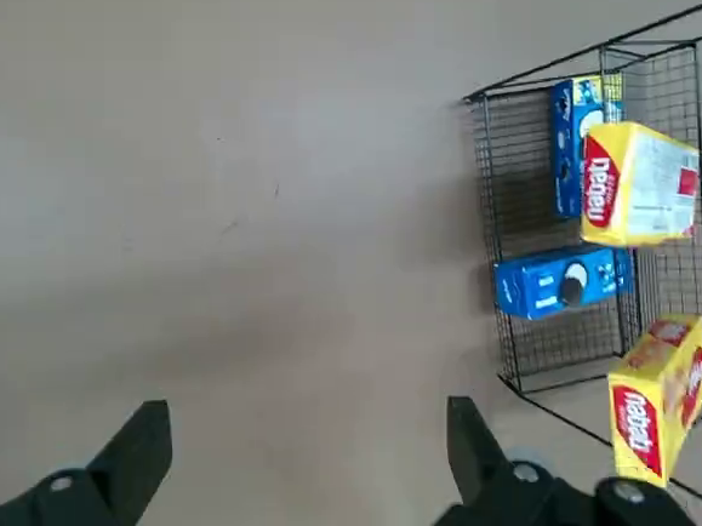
- How far forward is the box @ (640, 171), measured from the fingertips along where the gripper points?
- The box @ (640, 171) is 8.8 inches ahead.
- Which way should the end effector shift to line up with the box @ (640, 171), left or right?
- Right, I think.
- Along the gripper's own up/down axis, how far is the box @ (640, 171) from the gripper's pointing line?
- Moving 3.2 inches up aligns it.
